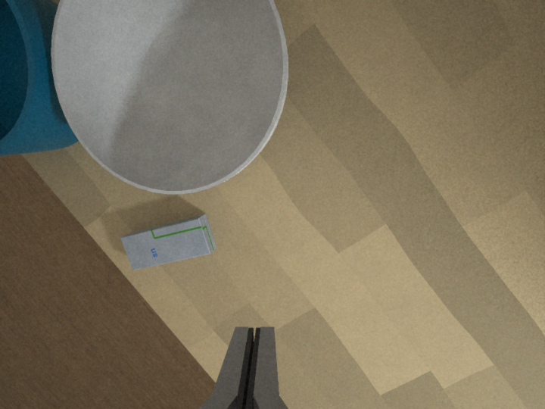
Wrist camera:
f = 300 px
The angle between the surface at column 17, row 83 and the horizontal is 0°.
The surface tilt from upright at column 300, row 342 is 90°.
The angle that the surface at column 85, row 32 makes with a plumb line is 14°.
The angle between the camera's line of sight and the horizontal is 75°.
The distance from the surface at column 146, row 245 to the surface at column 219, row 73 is 6.5 inches.
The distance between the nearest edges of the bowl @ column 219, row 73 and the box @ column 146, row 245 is 1.5 inches.
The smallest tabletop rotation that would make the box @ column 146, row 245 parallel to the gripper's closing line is 15°.
